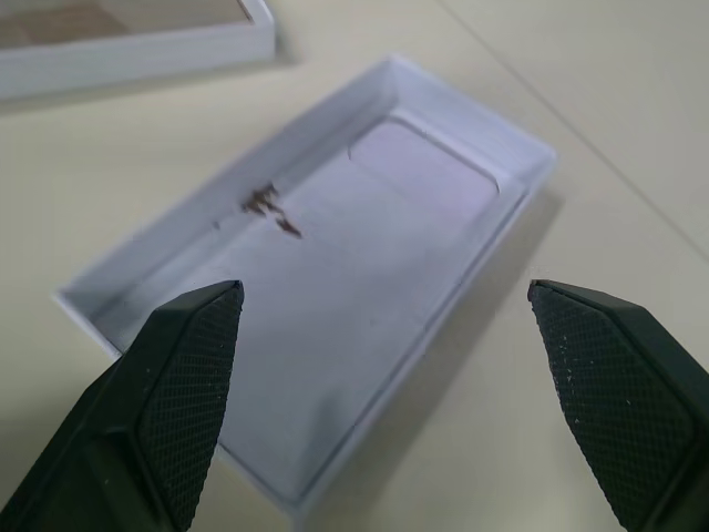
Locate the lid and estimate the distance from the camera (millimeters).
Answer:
(342, 278), 193 millimeters

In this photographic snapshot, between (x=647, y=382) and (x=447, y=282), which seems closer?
(x=647, y=382)

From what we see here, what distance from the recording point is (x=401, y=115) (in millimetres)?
255

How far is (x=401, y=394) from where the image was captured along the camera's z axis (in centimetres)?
16.4

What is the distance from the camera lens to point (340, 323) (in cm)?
18.0

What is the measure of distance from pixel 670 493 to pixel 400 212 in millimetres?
171

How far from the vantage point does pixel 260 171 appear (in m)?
0.21

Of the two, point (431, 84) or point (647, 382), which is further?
point (431, 84)

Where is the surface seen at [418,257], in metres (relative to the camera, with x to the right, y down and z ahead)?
(0.032, -0.004, 0.205)

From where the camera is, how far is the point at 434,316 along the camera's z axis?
0.19m

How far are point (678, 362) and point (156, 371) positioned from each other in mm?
76

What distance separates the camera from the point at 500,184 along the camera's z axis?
24.0 cm

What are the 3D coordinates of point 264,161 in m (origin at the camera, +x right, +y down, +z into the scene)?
(-0.040, -0.049, 0.207)

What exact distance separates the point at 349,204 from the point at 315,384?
0.09 m

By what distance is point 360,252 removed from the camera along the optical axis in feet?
0.66

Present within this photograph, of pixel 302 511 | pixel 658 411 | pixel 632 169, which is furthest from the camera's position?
pixel 632 169

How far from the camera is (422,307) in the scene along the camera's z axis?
0.620ft

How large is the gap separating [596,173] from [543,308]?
200mm
